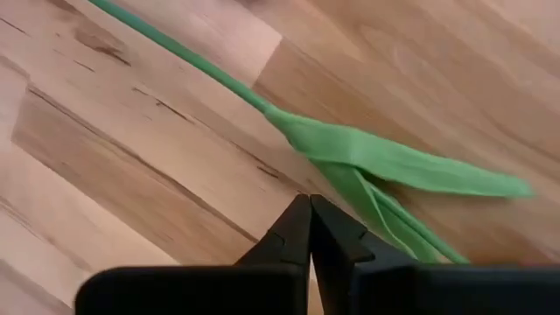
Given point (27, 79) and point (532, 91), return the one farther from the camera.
Point (27, 79)
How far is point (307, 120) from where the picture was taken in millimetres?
About 127 mm
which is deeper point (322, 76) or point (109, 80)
Point (109, 80)
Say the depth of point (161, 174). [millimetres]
About 157 mm
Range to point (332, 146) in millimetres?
About 124 mm
